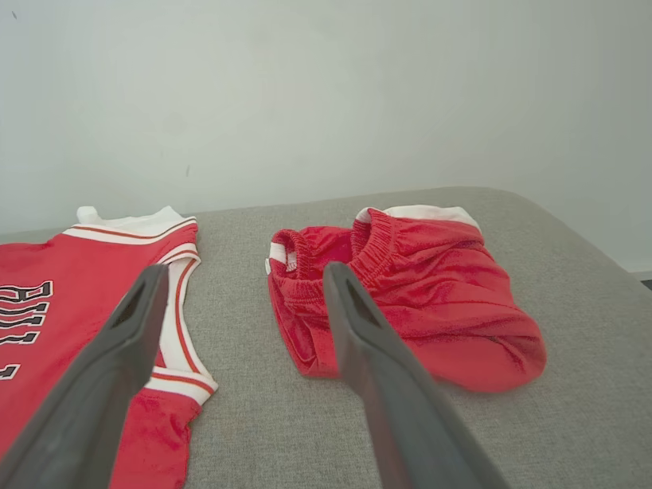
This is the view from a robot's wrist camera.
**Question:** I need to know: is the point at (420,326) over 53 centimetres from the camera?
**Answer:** No

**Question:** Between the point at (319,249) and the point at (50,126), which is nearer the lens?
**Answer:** point at (319,249)

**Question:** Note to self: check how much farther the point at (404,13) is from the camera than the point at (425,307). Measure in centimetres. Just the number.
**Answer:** 24

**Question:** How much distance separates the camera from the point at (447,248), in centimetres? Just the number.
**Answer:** 30

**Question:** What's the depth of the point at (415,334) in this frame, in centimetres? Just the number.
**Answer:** 26

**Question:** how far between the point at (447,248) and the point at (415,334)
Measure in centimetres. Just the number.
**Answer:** 7

